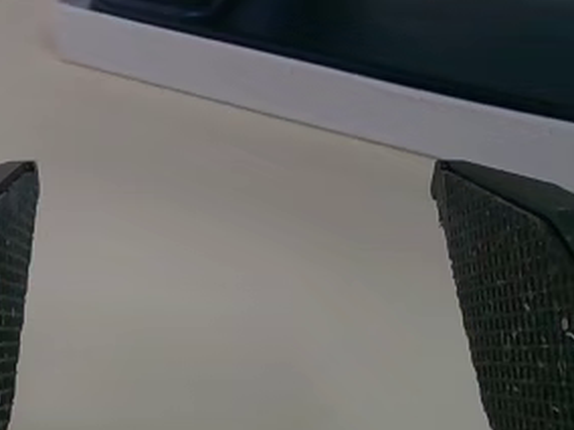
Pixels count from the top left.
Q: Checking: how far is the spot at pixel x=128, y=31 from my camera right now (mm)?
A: ~244 mm.
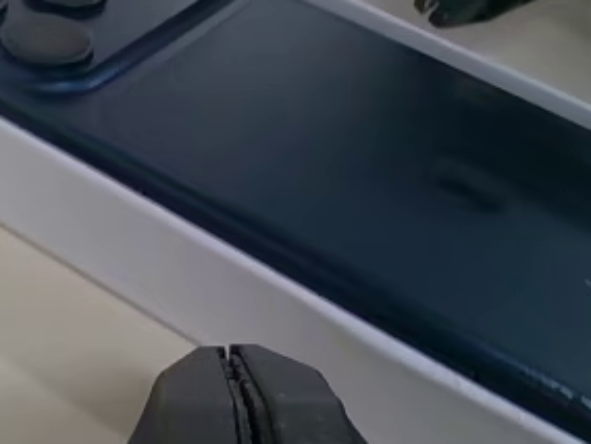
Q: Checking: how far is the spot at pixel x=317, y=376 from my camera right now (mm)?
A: ~81 mm.
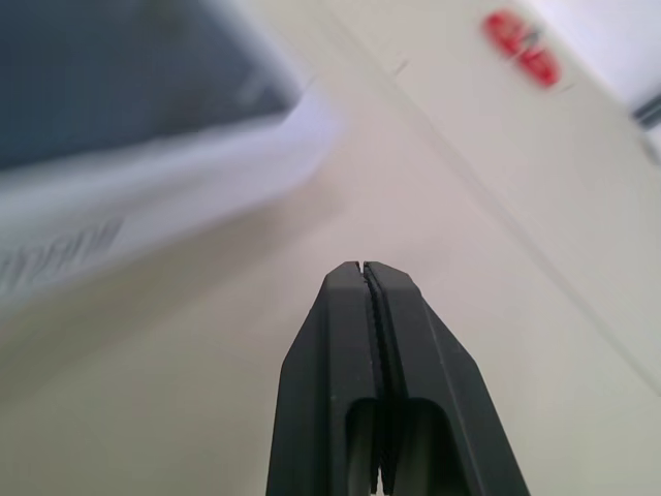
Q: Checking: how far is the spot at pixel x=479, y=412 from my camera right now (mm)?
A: ~60 mm.
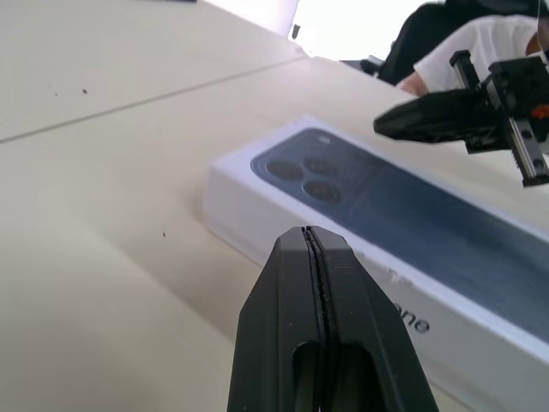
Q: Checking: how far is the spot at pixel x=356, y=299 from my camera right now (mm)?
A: ~65 mm.
